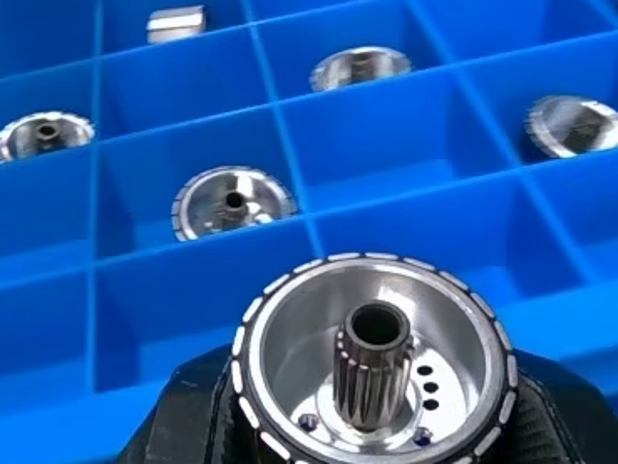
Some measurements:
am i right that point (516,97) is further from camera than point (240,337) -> yes
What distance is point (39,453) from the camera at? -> 10.5 cm
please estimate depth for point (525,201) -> 16.6 cm
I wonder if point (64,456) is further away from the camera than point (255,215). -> no
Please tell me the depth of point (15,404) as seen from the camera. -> 16.5 cm
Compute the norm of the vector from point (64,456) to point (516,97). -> 16.6 cm
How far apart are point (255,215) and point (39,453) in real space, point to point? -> 9.2 cm
